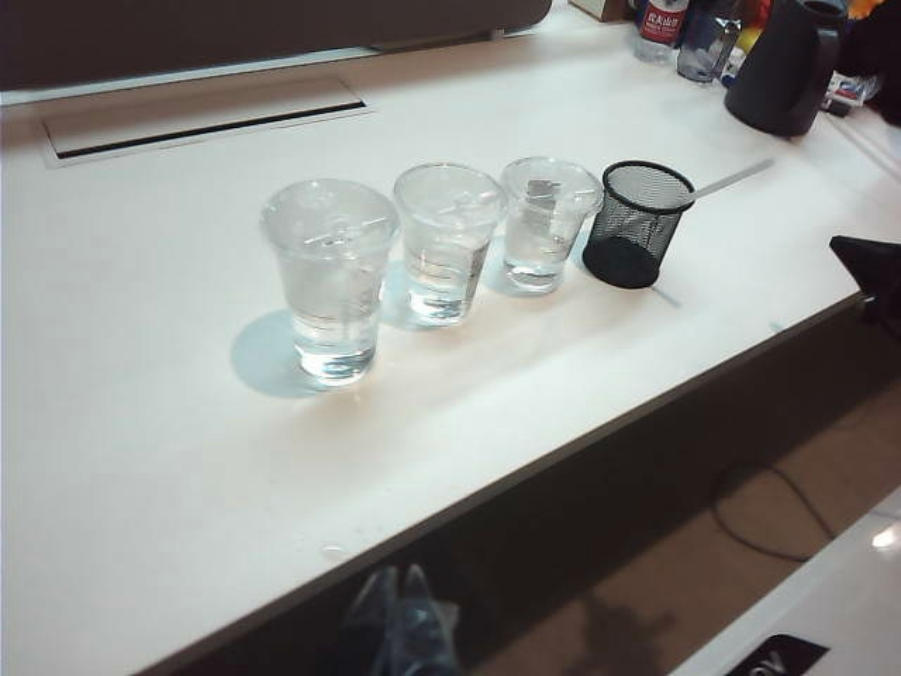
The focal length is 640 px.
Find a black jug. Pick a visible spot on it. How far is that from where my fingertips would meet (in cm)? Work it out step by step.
Where the fingertips would meet: pixel (400, 595), depth ≈ 9.5 cm
Black jug: pixel (777, 90), depth ≈ 93.4 cm
Ahead = object depth - fingertip depth = 93.4 - 9.5 = 83.9 cm
Right of the fingertips ≈ 46.7 cm
Down from the fingertips ≈ -40.0 cm
Distance = √(ahead² + right² + down²) = √(83.9² + 46.7² + (-40.0)²) = 104.0 cm
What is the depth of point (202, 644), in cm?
38.6
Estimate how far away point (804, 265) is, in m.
0.73
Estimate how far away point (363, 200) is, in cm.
46.6
